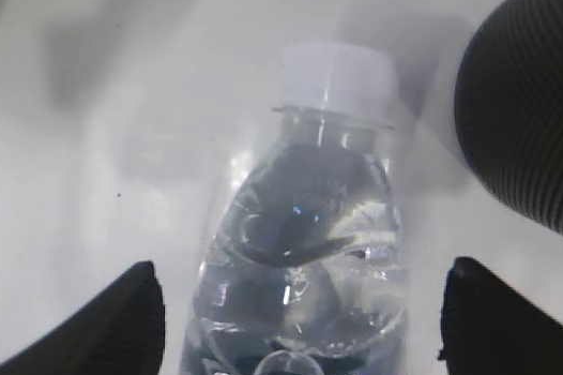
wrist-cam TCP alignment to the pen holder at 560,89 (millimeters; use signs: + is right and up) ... [45, 47]
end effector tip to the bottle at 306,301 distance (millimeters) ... 7
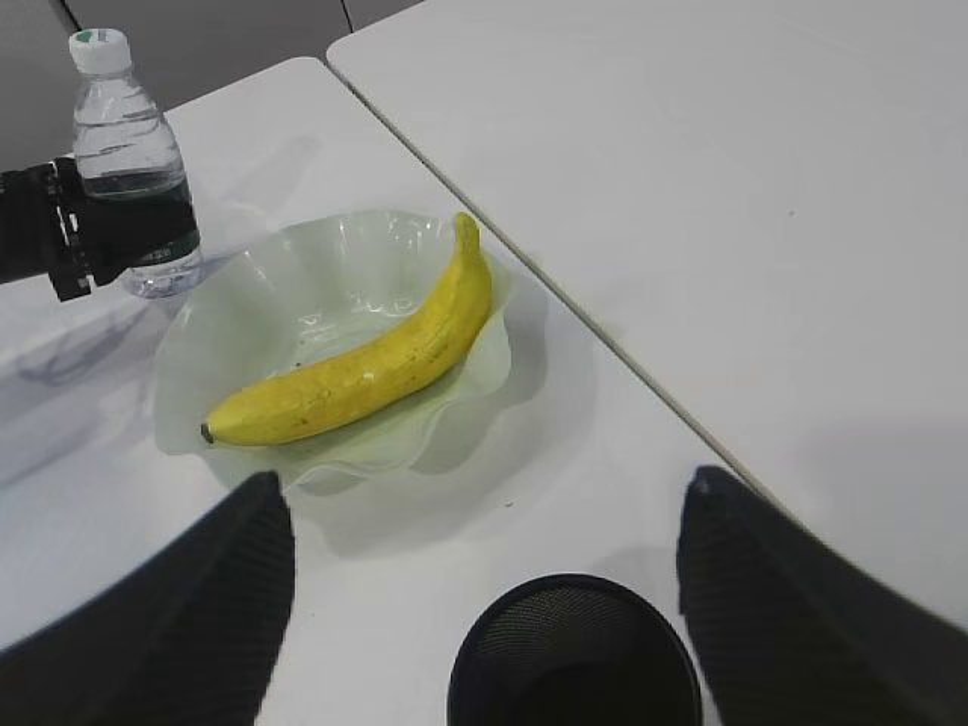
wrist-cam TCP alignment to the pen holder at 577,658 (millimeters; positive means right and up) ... [43, -185]
